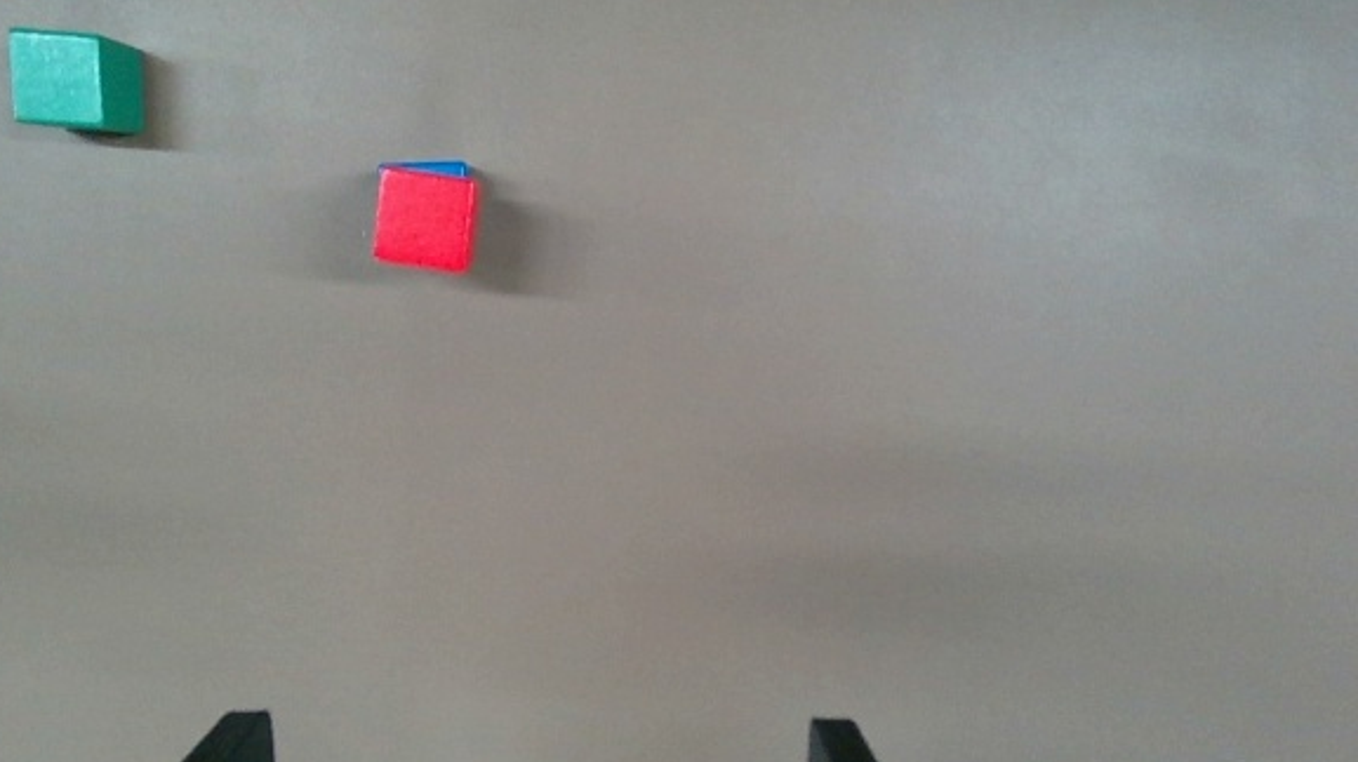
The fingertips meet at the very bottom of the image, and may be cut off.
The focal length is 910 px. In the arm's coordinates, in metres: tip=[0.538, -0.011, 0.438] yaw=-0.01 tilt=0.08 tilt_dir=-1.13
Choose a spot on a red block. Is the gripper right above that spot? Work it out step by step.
Red block: pixel (424, 208)
Where the gripper would land: (564, 376)
Gap right in the image: about -0.072 m
Gap up in the image: about 0.105 m
Image right, in the arm's axes = (cos(yaw), sin(yaw)) = (cos(-0.01), sin(-0.01)) = (1.000, -0.010)
Image up, in the arm's axes = (-sin(yaw), cos(yaw)) = (0.010, 1.000)
Move = gap right * image right + gap up * image up = -0.072 * (1.000, -0.010) + 0.105 * (0.010, 1.000) = (-0.071, 0.106) m
New position = tip + move = (0.538, -0.011) + (-0.071, 0.106) = (0.467, 0.095) m
Length of the move = sqrt((-0.071)^2 + 0.106^2) = 0.128 m
Lined up (within 0.02 m)? 0.128 >= 0.02, so no
